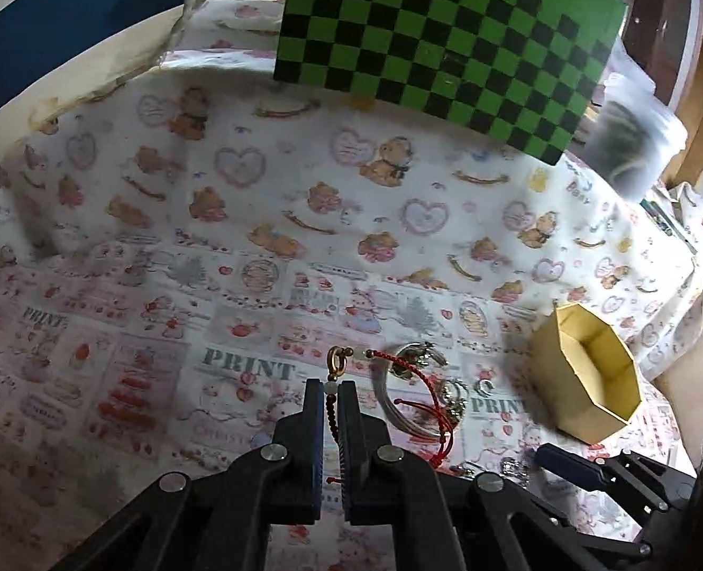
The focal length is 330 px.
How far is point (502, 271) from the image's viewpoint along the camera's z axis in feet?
0.846

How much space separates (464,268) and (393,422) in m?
0.143

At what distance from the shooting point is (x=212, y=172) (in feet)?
0.645

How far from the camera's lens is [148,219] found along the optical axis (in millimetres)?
221

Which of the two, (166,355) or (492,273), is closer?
(166,355)

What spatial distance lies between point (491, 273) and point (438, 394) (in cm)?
12.0

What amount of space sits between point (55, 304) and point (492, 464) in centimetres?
33.2

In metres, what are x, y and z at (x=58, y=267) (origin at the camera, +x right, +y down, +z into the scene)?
(-0.253, -0.021, 0.197)

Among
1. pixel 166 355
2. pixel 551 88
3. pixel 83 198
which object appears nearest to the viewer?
pixel 551 88

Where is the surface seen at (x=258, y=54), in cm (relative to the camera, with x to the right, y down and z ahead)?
(-6.2, -16.8, 18.5)

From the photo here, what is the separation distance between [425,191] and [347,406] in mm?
159

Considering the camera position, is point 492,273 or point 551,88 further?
point 492,273

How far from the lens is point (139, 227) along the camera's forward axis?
226mm

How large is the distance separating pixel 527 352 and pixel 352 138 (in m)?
0.217

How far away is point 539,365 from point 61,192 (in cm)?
41.8

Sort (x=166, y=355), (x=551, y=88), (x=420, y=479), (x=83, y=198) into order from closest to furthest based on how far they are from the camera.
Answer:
(x=420, y=479), (x=551, y=88), (x=166, y=355), (x=83, y=198)

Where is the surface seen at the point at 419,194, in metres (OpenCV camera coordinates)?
(0.047, -0.062, 0.212)

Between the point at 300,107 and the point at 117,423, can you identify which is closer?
the point at 117,423

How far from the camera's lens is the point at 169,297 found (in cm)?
19.6

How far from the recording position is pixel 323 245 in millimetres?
245

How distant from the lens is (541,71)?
0.123 m

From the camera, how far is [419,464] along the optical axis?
0.234 ft

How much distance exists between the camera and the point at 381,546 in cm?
12.3
